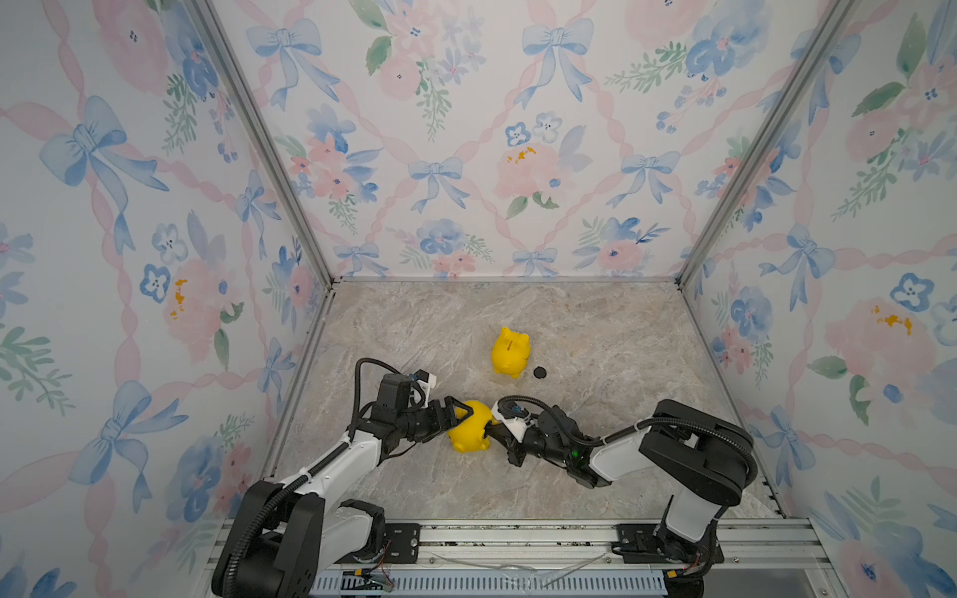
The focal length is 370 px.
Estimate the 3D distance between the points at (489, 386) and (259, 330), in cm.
58.3
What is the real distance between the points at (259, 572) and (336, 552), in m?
0.161
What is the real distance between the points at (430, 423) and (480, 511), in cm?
22.6
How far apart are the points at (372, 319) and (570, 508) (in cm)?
74.5
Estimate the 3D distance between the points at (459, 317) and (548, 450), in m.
0.517
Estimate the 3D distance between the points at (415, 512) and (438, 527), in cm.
5.7
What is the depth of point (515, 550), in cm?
75.6
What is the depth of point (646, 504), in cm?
81.1
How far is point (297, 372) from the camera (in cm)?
107.1
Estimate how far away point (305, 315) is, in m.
1.145
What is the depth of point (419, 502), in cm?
81.2
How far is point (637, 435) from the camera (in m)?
0.565
